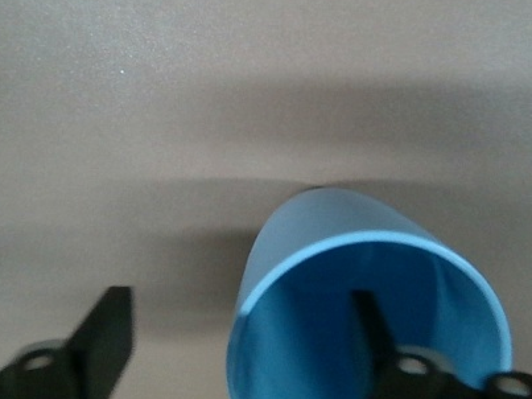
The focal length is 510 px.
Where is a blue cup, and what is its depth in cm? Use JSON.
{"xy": [334, 242], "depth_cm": 13.9}
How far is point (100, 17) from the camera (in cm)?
22.6
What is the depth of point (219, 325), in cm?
24.7
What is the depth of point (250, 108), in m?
0.233
